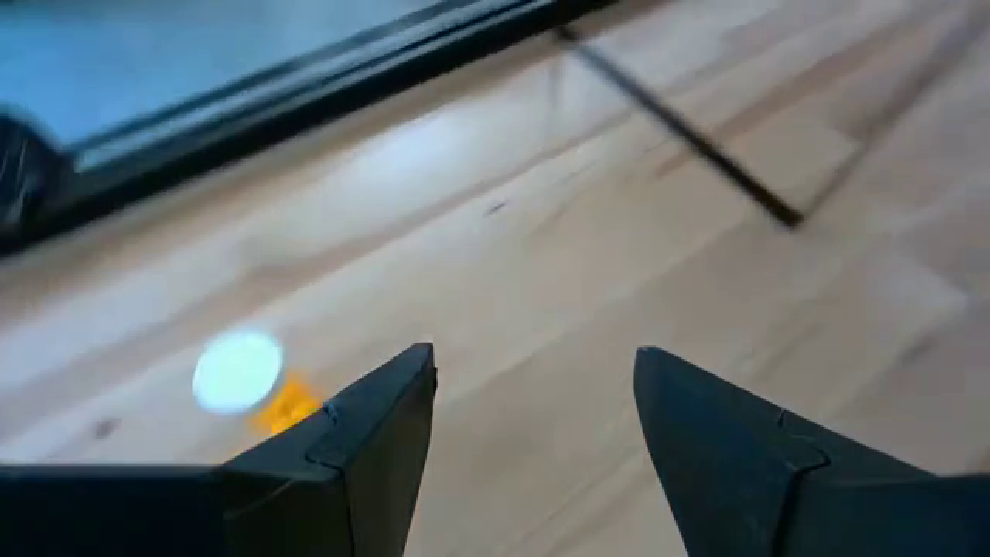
1. Can you tell how far the white cap at pixel <238, 365> is from the camera in centimeters? Leave out the unit.
15.2
2. how much left or right till im lined up with the white cap at pixel <238, 365>
Give it in centimeters. Leave out the unit. Use signs: + is left.
9.0
